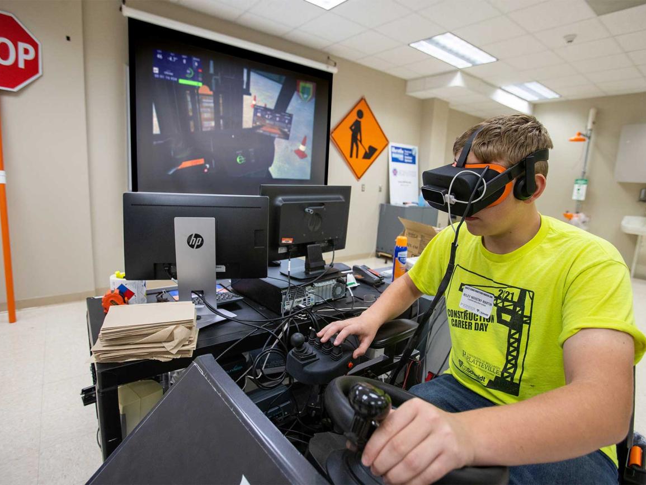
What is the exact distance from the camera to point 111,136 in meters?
3.15

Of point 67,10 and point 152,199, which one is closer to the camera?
point 152,199

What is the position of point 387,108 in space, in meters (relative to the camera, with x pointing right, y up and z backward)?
(0.99, 2.05, -5.29)

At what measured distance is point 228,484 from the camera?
0.59 m

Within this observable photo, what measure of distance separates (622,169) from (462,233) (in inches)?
244

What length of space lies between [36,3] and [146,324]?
3195 mm

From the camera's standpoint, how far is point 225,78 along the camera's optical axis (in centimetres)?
357

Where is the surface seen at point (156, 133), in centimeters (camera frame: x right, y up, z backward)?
(-157, 103, -322)

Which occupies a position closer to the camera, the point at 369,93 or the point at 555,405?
the point at 555,405

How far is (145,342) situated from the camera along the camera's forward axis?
102 cm

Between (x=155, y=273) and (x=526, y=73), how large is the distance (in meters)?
5.32

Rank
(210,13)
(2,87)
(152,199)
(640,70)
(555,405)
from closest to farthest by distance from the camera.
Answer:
(555,405) → (152,199) → (2,87) → (210,13) → (640,70)

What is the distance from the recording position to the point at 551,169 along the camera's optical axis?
21.4 ft

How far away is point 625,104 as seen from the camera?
5.55 m

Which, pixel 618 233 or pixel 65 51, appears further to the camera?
pixel 618 233

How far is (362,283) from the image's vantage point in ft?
6.19

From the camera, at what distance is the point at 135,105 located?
3072 millimetres

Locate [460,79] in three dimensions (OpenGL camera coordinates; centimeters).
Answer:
(189, 226, -479)

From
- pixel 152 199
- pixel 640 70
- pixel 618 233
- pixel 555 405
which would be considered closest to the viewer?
pixel 555 405

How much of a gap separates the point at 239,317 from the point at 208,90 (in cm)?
290

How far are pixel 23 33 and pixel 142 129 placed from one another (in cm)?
102

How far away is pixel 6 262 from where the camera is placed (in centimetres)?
268

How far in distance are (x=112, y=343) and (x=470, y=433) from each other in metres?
0.95
